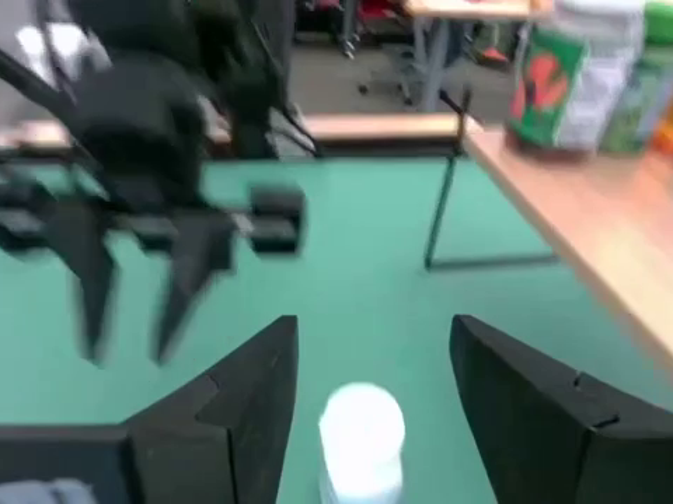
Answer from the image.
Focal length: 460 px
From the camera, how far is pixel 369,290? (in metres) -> It's about 0.416 m away.
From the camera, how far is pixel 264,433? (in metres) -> It's about 0.073 m away.
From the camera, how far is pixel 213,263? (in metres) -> It's about 0.254 m away.
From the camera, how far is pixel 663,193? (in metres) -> It's about 0.291 m away.
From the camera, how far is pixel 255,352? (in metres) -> It's about 0.082 m away.
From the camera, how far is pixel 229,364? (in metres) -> It's about 0.077 m away.
